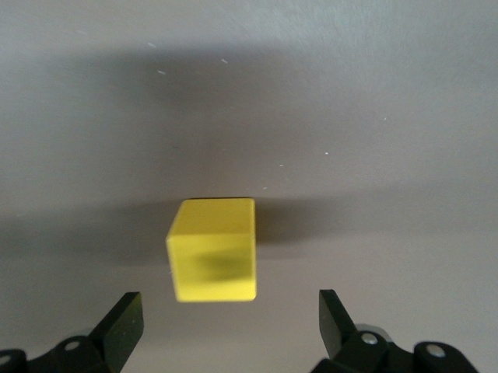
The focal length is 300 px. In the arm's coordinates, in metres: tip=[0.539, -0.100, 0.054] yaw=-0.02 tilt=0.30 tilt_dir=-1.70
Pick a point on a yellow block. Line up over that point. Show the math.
Yellow block: pixel (214, 250)
Where the gripper would land: (234, 267)
Gap right in the picture ≈ -0.012 m
Gap up in the picture ≈ 0.013 m
Picture right, in the arm's axes = (cos(yaw), sin(yaw)) = (cos(-0.02), sin(-0.02)) = (1.000, -0.020)
Picture up, in the arm's axes = (-sin(yaw), cos(yaw)) = (0.020, 1.000)
Move = gap right * picture right + gap up * picture up = -0.012 * (1.000, -0.020) + 0.013 * (0.020, 1.000) = (-0.012, 0.013) m
Goal = tip + move = (0.539, -0.100) + (-0.012, 0.013) = (0.527, -0.087) m
Length of the move = sqrt((-0.012)^2 + 0.013^2) = 0.018 m
Lined up already (within 0.02 m)? 0.018 < 0.02, so yes
